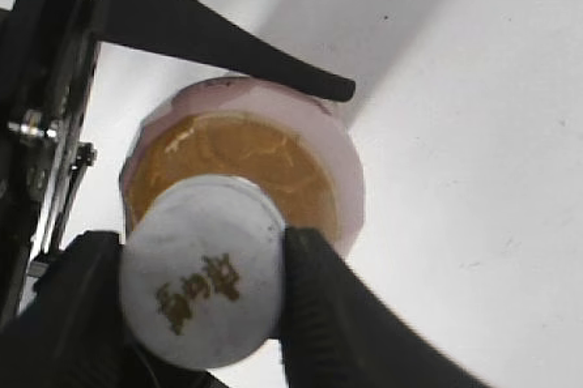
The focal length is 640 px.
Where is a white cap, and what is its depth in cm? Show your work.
Position in the image: (204, 273)
Endpoints: (197, 370), (205, 174)
Size in the image = √((205 − 197)² + (370 − 174)²) = 196 px
True size ≈ 3.4 cm
Distance from the camera = focal length × true size ÷ size in the image = 640 × 3.4 ÷ 196 = 11.1 cm
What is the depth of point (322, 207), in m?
0.151
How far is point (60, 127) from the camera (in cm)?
16.6
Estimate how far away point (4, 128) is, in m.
0.157
